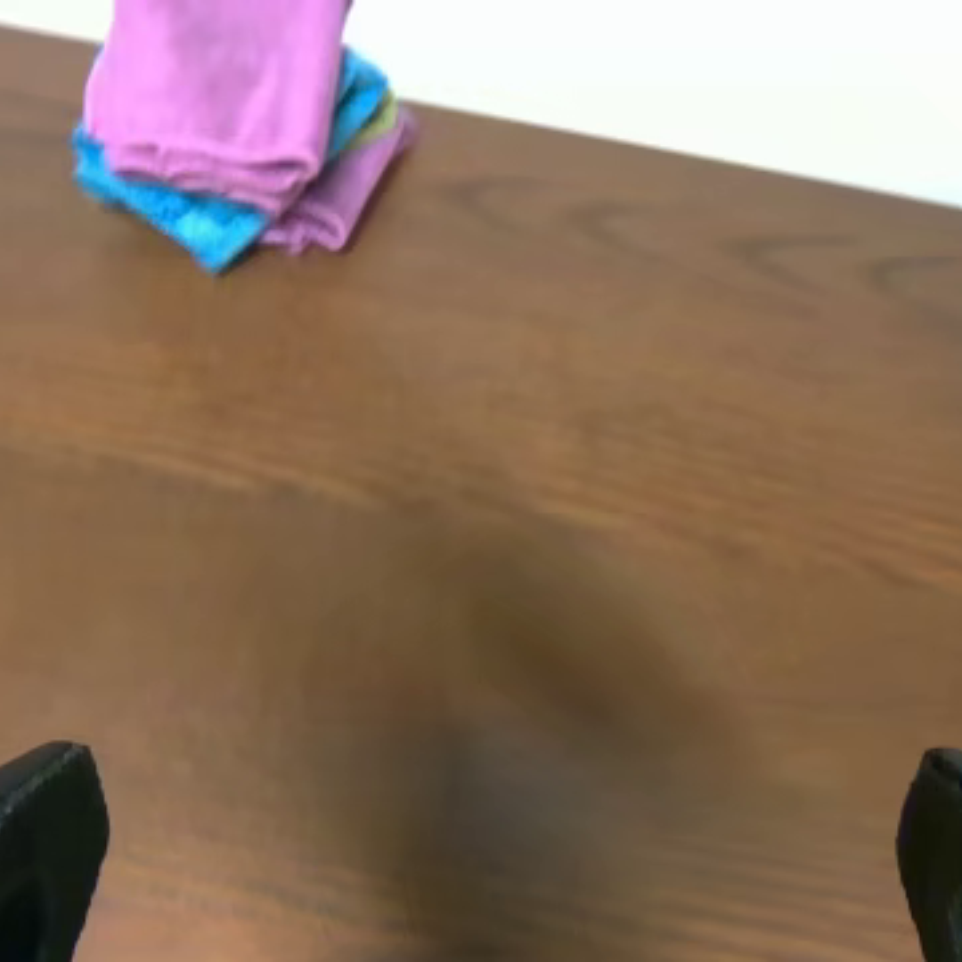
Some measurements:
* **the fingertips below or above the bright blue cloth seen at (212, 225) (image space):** below
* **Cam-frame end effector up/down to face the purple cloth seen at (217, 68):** up
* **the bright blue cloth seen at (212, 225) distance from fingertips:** 429 millimeters
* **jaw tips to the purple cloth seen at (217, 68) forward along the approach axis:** 404 millimeters
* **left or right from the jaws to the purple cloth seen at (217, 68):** left
